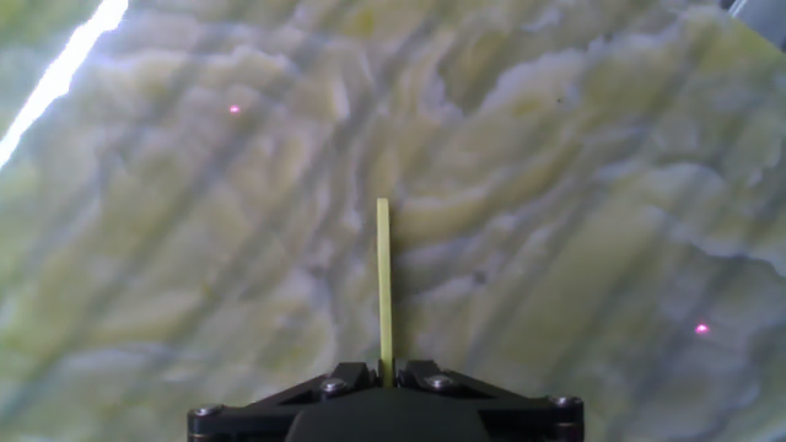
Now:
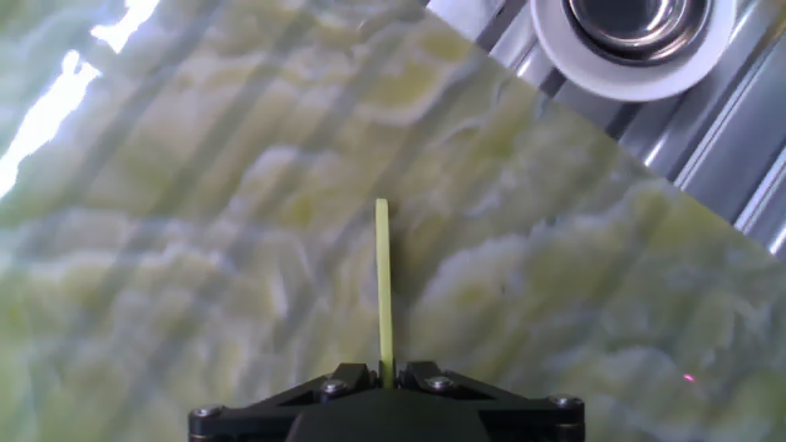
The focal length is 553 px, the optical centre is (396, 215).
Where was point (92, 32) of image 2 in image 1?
out of view
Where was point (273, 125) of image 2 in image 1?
out of view
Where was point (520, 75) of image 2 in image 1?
out of view
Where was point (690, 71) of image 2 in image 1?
out of view
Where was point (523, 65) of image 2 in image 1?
out of view
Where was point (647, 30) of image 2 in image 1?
out of view
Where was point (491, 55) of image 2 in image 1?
out of view
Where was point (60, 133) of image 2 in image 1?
out of view
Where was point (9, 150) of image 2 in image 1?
out of view
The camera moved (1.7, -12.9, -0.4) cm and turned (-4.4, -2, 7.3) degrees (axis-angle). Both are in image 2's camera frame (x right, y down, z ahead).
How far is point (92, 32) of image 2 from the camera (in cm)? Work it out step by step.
In image 1: out of view, so can't triangulate
Depth by eye ≈ 26.8 cm
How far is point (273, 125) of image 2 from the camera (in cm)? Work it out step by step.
In image 1: out of view, so can't triangulate
Depth by eye ≈ 27.0 cm
